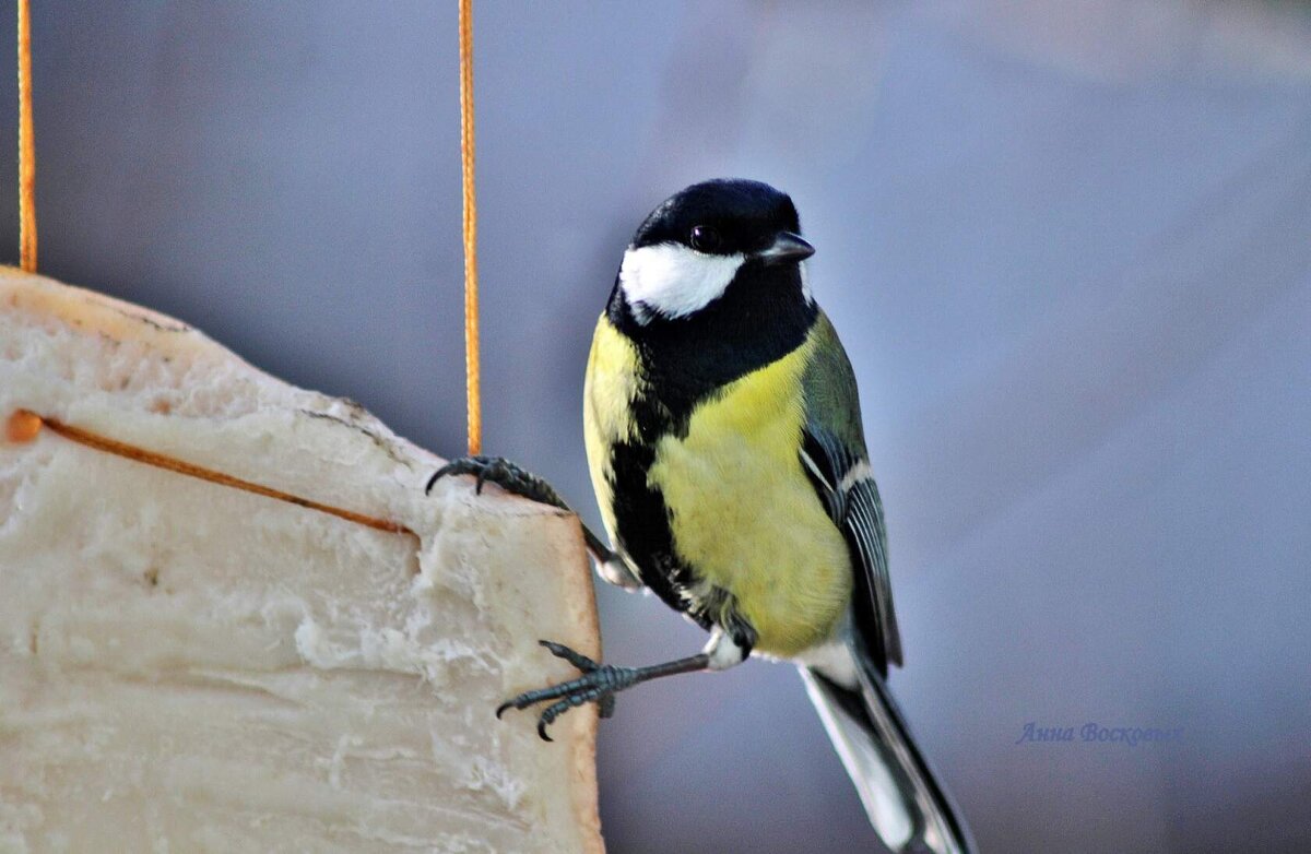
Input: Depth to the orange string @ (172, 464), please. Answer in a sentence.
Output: The camera sees the orange string @ (172, 464) at a depth of 33 centimetres.
